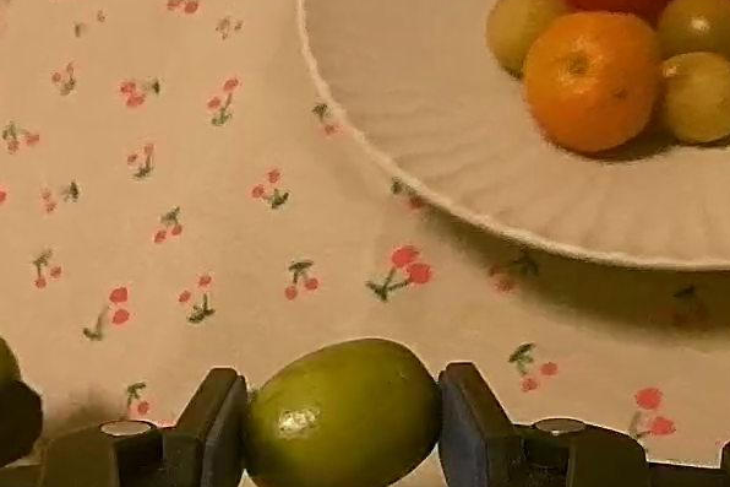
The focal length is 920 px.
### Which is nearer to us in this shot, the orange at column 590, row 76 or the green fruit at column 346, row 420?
the green fruit

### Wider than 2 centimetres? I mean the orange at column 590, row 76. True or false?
true

